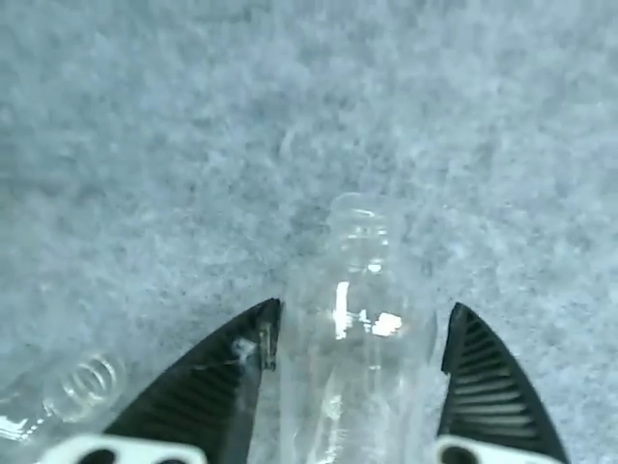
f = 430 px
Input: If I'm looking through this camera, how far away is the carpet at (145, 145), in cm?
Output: 12.0 cm.
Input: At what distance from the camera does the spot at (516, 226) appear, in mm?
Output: 127 mm.
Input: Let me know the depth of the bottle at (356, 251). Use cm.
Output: 12.7 cm.
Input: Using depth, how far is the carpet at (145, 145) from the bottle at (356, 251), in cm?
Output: 6.6 cm.
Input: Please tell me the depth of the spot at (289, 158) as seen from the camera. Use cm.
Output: 12.1 cm.
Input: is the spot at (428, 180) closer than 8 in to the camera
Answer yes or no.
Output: Yes.
